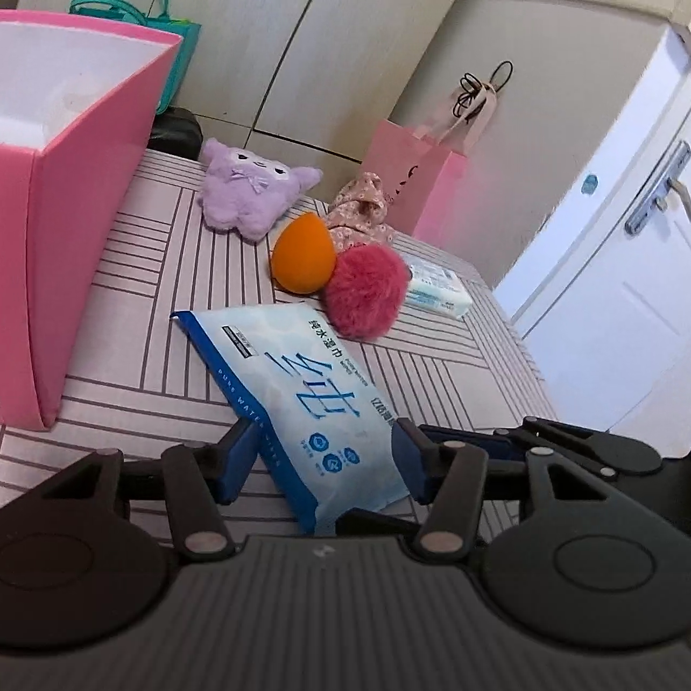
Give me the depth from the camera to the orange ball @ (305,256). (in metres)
approximately 0.235 metres

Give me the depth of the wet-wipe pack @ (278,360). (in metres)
approximately 0.182 metres

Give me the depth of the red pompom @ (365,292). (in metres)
approximately 0.226 metres

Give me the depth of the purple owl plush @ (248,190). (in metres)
approximately 0.265 metres

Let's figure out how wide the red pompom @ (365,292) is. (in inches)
approximately 1.7 inches

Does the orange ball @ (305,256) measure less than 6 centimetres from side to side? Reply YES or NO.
YES

